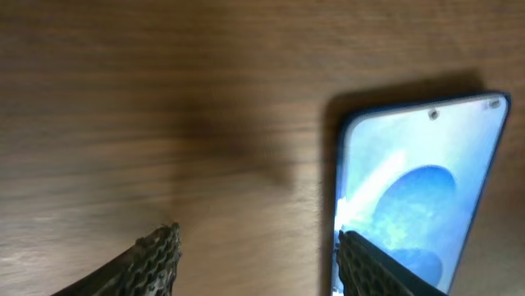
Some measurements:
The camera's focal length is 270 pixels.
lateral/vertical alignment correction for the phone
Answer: Approximately 60 mm to the right and 26 mm up.
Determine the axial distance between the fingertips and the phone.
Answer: About 21 mm.
